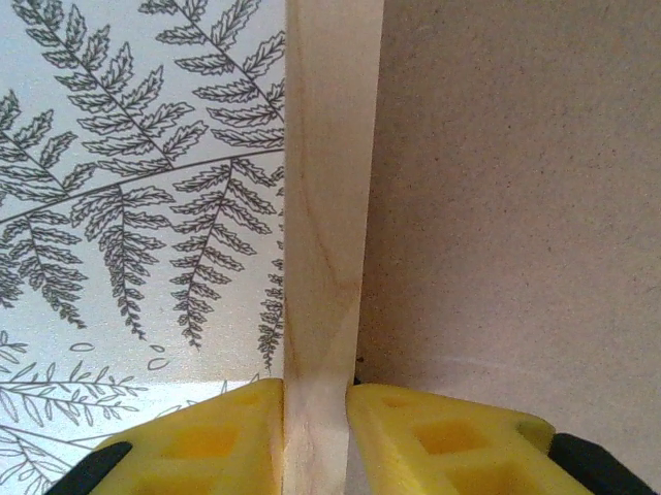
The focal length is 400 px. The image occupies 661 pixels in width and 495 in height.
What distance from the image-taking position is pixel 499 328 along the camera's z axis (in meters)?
0.106

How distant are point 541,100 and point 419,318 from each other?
0.057 meters

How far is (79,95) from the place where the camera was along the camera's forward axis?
0.243 ft

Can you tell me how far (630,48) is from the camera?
0.085 m

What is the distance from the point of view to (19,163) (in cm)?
7.7

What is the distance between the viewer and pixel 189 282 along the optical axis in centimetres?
9.0

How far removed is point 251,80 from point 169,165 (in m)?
0.023

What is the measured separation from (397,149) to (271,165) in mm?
27

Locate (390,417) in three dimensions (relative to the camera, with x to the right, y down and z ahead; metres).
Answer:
(0.011, 0.033, 0.077)

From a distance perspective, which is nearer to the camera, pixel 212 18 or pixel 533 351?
pixel 212 18

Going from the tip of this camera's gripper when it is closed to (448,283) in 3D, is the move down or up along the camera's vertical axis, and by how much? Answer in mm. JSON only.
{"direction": "up", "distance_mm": 26}

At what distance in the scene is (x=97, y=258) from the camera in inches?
3.35

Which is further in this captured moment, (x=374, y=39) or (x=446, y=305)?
(x=446, y=305)

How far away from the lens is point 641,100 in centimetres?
8.9

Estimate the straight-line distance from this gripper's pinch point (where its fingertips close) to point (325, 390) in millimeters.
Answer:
5

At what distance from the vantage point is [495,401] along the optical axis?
0.380 ft

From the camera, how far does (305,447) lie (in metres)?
0.100

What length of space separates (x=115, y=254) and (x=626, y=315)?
0.433 ft

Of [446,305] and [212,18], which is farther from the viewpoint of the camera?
[446,305]

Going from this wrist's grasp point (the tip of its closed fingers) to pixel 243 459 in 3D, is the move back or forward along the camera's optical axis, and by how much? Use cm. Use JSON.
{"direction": "back", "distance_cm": 3.4}

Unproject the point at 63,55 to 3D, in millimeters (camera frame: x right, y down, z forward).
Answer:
(-49, -35, 72)

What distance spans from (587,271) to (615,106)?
0.041m

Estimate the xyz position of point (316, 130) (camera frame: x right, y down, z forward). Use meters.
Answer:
(-0.003, -0.023, 0.079)

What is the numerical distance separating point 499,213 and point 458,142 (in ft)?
0.067

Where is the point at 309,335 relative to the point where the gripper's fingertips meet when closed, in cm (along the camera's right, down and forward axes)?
(-0.7, -1.5, -0.2)
